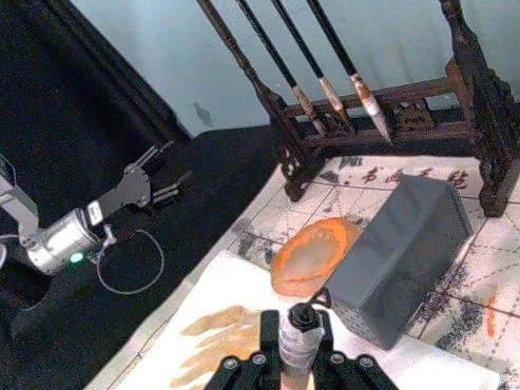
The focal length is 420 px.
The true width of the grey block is 70 mm.
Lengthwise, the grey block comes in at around 133 mm.
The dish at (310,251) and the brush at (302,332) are 294 mm apart.
